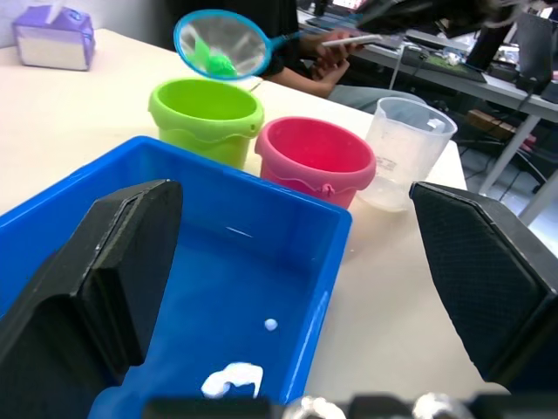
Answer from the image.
Q: Compute the norm of the vector from the surface at 236,374 to the surface at 149,212.
A: 18.7cm
Q: Depth reading at the surface at 492,252?
A: 6.5cm
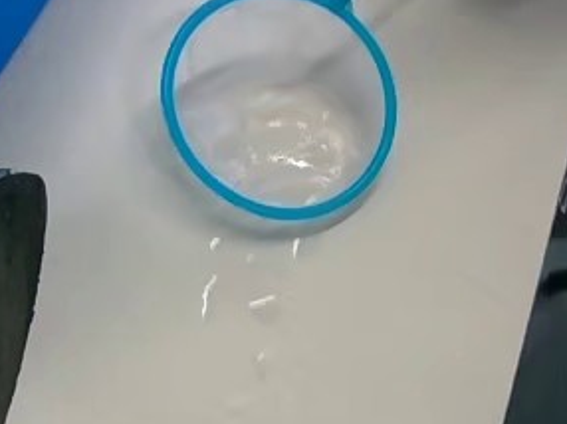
Q: Compute the norm of the vector from the surface at 546,0 to the surface at 246,189.
A: 14.5cm
Q: Depth reading at the surface at 246,189?
A: 24.7cm
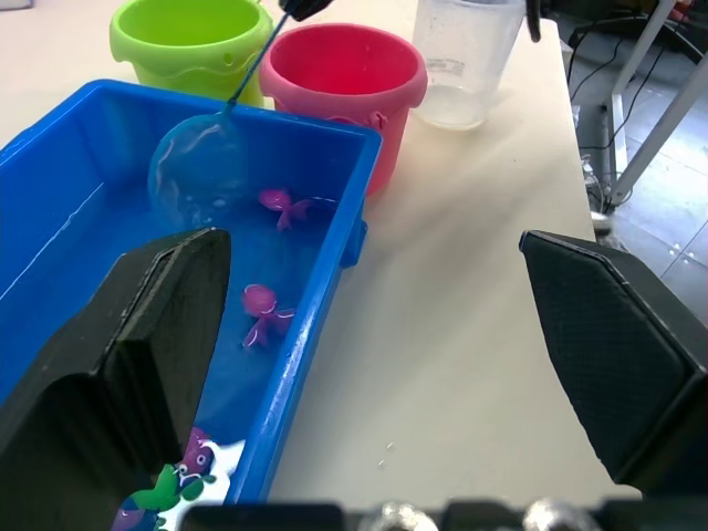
Q: Compute the norm of the vector from the surface at 355,175 to the surface at 394,349.
A: 10.4cm
Q: Depth reading at the surface at 187,423?
A: 7.1cm
